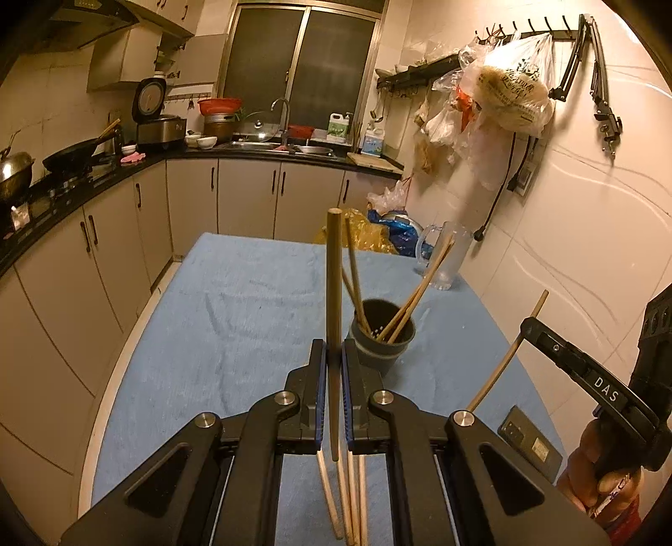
> Give the pixel coordinates of the tabletop.
(x=235, y=319)
